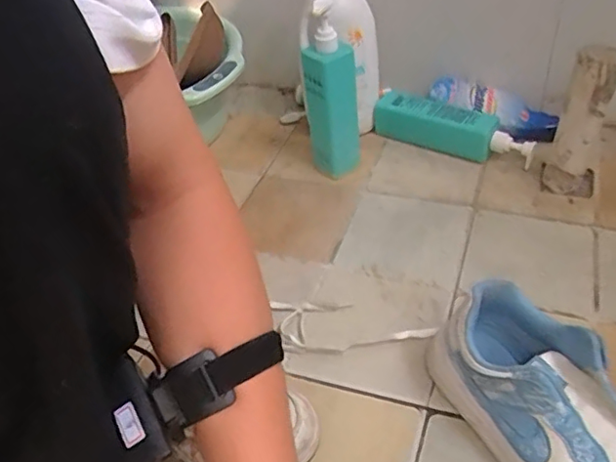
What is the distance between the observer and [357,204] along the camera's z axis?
2.534 ft

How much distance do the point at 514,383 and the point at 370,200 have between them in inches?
14.97

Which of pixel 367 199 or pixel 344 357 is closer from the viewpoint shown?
pixel 344 357

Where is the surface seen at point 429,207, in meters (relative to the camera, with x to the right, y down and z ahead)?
(0.161, -0.031, 0.755)

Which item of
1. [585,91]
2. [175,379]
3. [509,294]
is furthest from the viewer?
[585,91]

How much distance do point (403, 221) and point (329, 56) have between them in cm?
22.8

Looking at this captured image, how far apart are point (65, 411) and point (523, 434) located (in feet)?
1.117

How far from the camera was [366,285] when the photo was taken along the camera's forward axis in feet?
2.184

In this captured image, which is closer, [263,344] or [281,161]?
[263,344]

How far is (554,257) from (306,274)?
299 mm

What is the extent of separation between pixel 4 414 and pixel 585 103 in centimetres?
68.8

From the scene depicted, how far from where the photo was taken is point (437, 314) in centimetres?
62.0

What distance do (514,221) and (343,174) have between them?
0.787 feet

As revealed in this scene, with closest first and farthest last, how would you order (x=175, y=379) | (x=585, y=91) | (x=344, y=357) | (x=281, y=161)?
(x=175, y=379) < (x=344, y=357) < (x=585, y=91) < (x=281, y=161)

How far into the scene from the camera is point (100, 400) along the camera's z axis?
1.197ft

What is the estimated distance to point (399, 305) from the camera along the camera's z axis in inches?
25.22

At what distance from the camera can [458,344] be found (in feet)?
1.632

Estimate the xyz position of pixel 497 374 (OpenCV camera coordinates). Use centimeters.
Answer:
(15.4, 11.7, 45.3)

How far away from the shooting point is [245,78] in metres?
1.056

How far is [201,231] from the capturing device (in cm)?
34.2

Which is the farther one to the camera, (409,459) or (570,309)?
(570,309)

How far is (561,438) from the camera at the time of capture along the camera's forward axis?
16.82 inches

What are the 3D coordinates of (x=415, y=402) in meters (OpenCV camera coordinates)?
(0.104, 0.167, 0.543)
